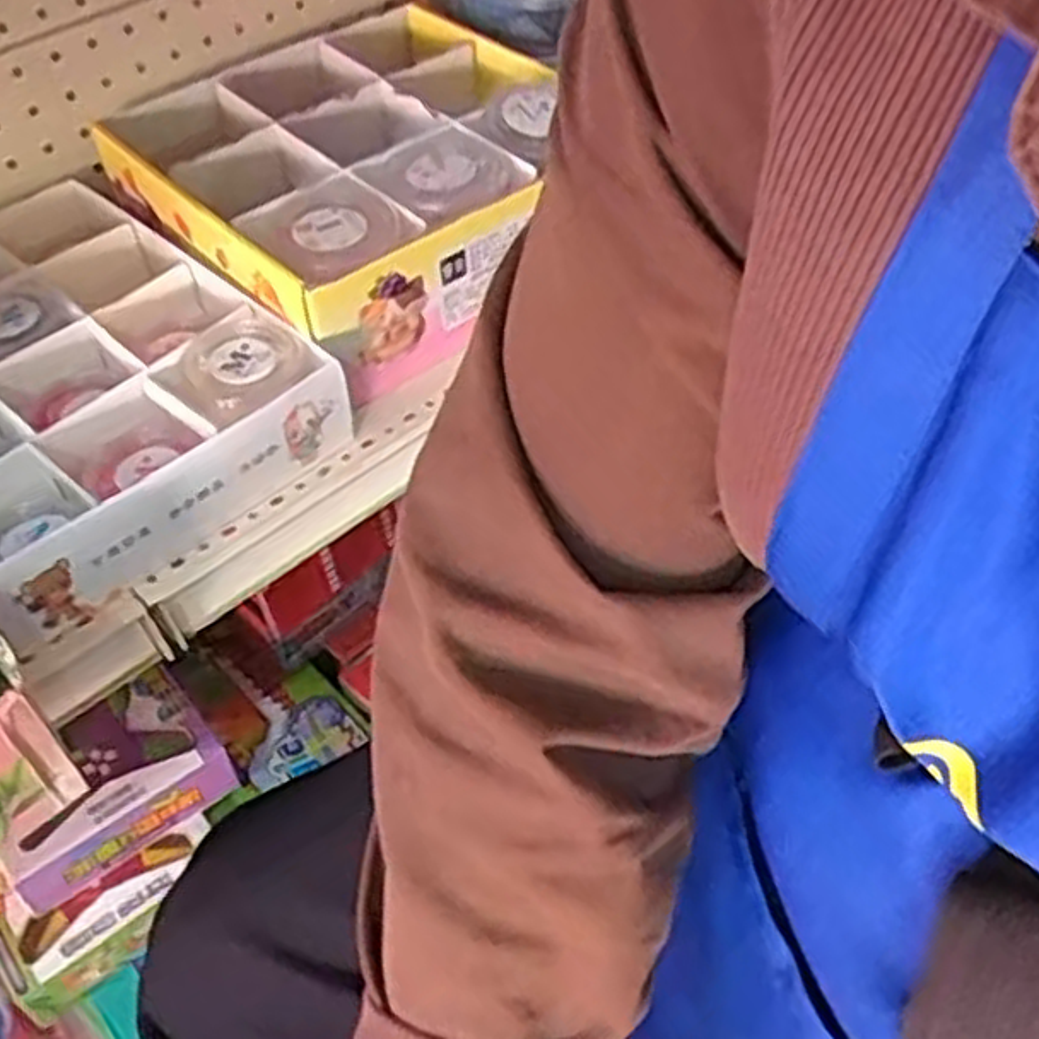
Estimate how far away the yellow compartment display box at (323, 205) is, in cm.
69.5
